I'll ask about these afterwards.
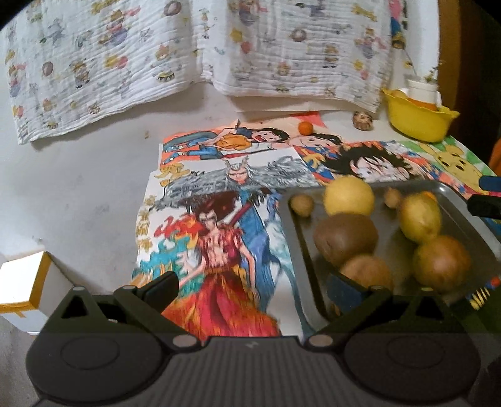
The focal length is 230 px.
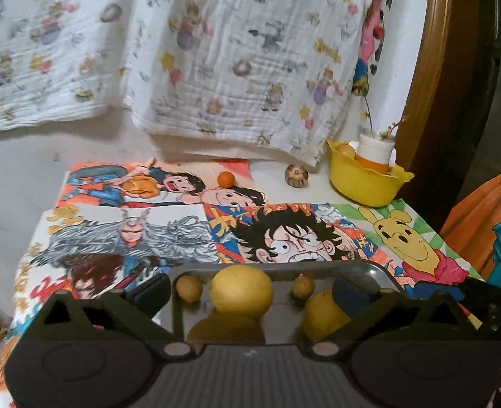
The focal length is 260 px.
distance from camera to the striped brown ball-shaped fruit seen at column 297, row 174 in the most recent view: 53.0 cm
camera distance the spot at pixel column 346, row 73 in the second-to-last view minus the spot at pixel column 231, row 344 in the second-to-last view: 38.5 cm
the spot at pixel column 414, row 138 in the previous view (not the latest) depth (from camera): 46.8 cm
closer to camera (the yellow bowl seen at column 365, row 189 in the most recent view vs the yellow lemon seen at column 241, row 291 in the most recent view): The yellow lemon
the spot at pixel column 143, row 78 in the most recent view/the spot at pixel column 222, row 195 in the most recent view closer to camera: The spot at pixel column 143, row 78 in the most recent view
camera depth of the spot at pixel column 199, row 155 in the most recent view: 50.8 cm
